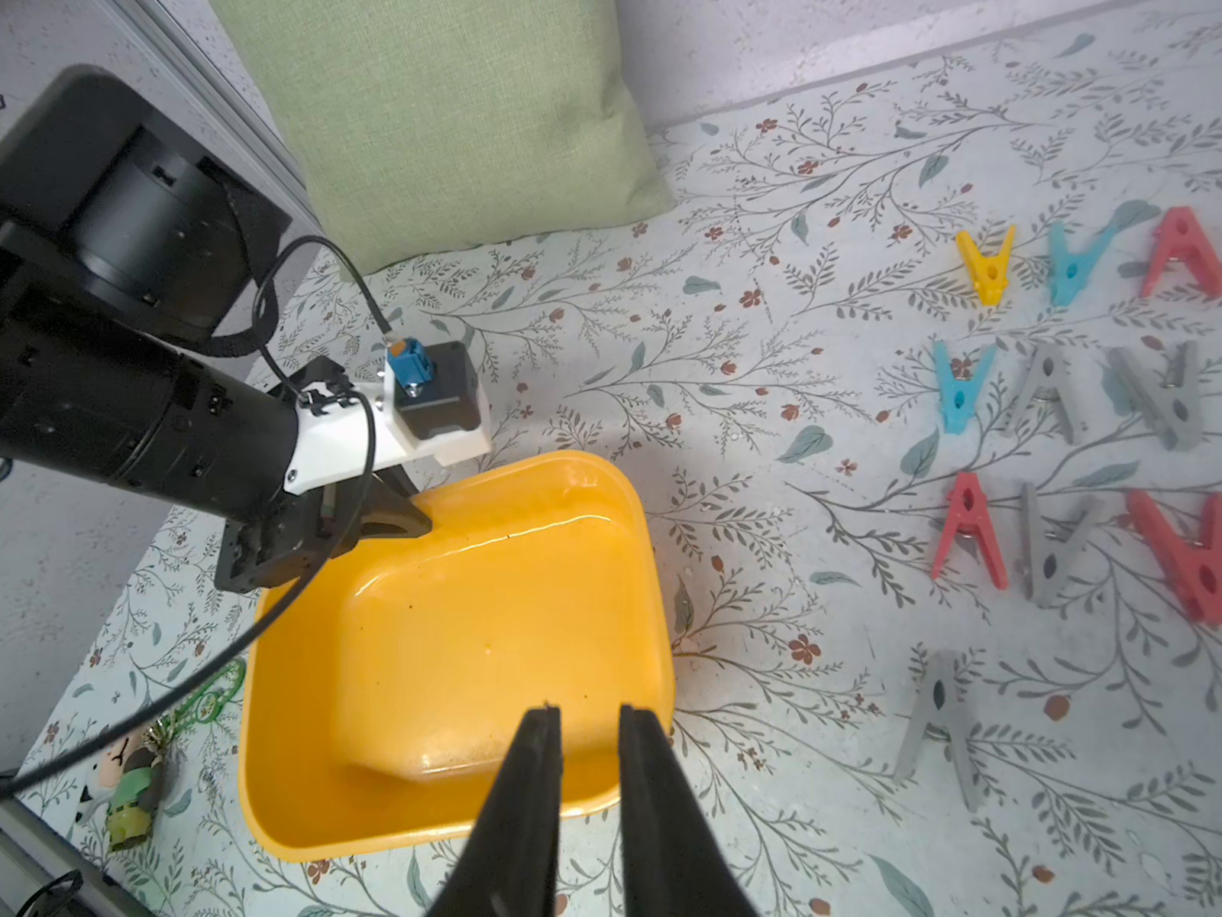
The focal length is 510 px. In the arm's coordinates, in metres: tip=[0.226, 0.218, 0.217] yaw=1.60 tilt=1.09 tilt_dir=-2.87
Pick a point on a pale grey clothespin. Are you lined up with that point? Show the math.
Pale grey clothespin: pixel (1049, 383)
Going straight down, the gripper lands at: (767, 782)
Gap right in the picture ~ 0.177 m
Gap up in the picture ~ 0.168 m
Picture right, in the arm's axes = (cos(yaw), sin(yaw)) = (cos(1.60), sin(1.60)) = (-0.029, 1.000)
Picture up, in the arm's axes = (-sin(yaw), cos(yaw)) = (-1.000, -0.029)
Move = gap right * picture right + gap up * picture up = 0.177 * (-0.029, 1.000) + 0.168 * (-1.000, -0.029) = (-0.173, 0.172) m
New position = tip + move = (0.226, 0.218) + (-0.173, 0.172) = (0.053, 0.390) m
Length of the move = sqrt((-0.173)**2 + 0.172**2) = 0.244 m
Lined up (within 0.02 m)? 0.244 >= 0.02, so no
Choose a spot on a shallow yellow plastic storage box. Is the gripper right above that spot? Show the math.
Shallow yellow plastic storage box: pixel (499, 616)
Going straight down, the gripper lands at: (767, 782)
Gap right in the picture ~ -0.155 m
Gap up in the picture ~ 0.089 m
Picture right, in the arm's axes = (cos(yaw), sin(yaw)) = (cos(1.60), sin(1.60)) = (-0.029, 1.000)
Picture up, in the arm's axes = (-sin(yaw), cos(yaw)) = (-1.000, -0.029)
Move = gap right * picture right + gap up * picture up = -0.155 * (-0.029, 1.000) + 0.089 * (-1.000, -0.029) = (-0.085, -0.158) m
New position = tip + move = (0.226, 0.218) + (-0.085, -0.158) = (0.141, 0.060) m
Length of the move = sqrt((-0.085)**2 + (-0.158)**2) = 0.179 m
Lined up (within 0.02 m)? 0.179 >= 0.02, so no
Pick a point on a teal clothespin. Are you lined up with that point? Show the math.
Teal clothespin: pixel (957, 393)
Going straight down, the gripper lands at: (767, 782)
Gap right in the picture ~ 0.137 m
Gap up in the picture ~ 0.175 m
Picture right, in the arm's axes = (cos(yaw), sin(yaw)) = (cos(1.60), sin(1.60)) = (-0.029, 1.000)
Picture up, in the arm's axes = (-sin(yaw), cos(yaw)) = (-1.000, -0.029)
Move = gap right * picture right + gap up * picture up = 0.137 * (-0.029, 1.000) + 0.175 * (-1.000, -0.029) = (-0.179, 0.132) m
New position = tip + move = (0.226, 0.218) + (-0.179, 0.132) = (0.047, 0.350) m
Length of the move = sqrt((-0.179)**2 + 0.132**2) = 0.222 m
Lined up (within 0.02 m)? 0.222 >= 0.02, so no
